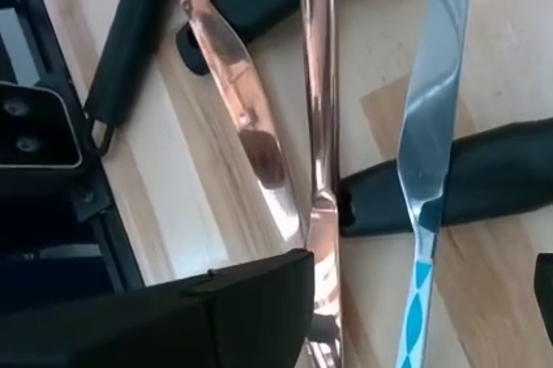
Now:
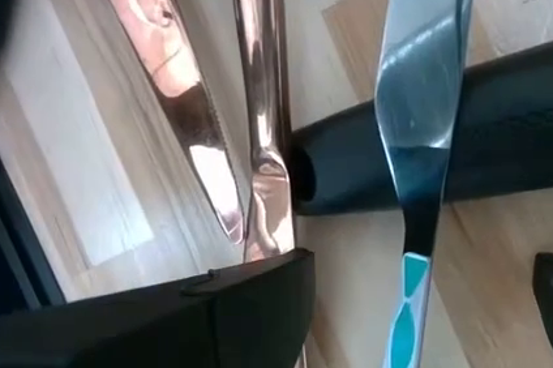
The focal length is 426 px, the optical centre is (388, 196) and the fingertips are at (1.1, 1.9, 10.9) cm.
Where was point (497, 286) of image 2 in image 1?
[482, 289]
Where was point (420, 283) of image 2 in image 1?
[427, 279]
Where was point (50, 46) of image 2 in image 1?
[162, 120]
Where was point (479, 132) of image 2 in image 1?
[464, 180]
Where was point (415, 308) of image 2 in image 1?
[423, 298]
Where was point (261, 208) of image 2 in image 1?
[315, 232]
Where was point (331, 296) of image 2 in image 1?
[364, 299]
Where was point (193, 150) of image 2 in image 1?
[267, 191]
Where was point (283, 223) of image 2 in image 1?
[331, 244]
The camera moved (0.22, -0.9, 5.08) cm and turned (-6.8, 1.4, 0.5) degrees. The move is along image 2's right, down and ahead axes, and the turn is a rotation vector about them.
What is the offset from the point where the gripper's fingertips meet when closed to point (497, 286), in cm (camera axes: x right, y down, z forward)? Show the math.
In image 1: (482, 289)
Lens distortion: small
With the camera's turn undone = (482, 289) rotated by (6.8, -1.4, -0.5) degrees = (470, 236)
Parallax in y = 236 − 286 = -50 px
Pixels from centre = 236 − 196 = 40 px
Depth = (focal length × move down − pixels from centre × move ahead) / parallax = (426 × (-0.9) − 40 × 5.08) / (-50) = (-383.4 − 203.2) / (-50) = -586.6 / (-50) = 11.7 cm
Right of the camera = (x − centre x) × depth / focal length = (497 − 388) × 11.7 / 426 = 3.0 cm
Down from the camera = (y − centre y) × depth / focal length = (286 − 196) × 11.7 / 426 = 2.5 cm
From the fingertips = (right, down, depth) − fingertips = (3.0, 2.5, 11.7) − (1.1, 1.9, 10.9) = (1.9, 0.6, 0.8) cm
Would closing now pinch that exact spot? maybe
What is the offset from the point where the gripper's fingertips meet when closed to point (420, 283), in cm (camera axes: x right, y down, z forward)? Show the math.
In image 1: (427, 279)
Lens distortion: small
With the camera's turn undone = (427, 279) rotated by (6.8, -1.4, -0.5) degrees = (416, 227)
Parallax in y = 227 − 283 = -56 px
Pixels from centre = 227 − 196 = 31 px
Depth = (focal length × move down − pixels from centre × move ahead) / parallax = (426 × (-0.9) − 31 × 5.08) / (-56) = (-383.4 − 157.48) / (-56) = -540.88 / (-56) = 9.7 cm
Right of the camera = (x − centre x) × depth / focal length = (420 − 388) × 9.7 / 426 = 0.7 cm
Down from the camera = (y − centre y) × depth / focal length = (283 − 196) × 9.7 / 426 = 2.0 cm
From the fingertips = (right, down, depth) − fingertips = (0.7, 2.0, 9.7) − (1.1, 1.9, 10.9) = (-0.4, 0.1, -1.2) cm
Would closing now pinch that exact spot? yes
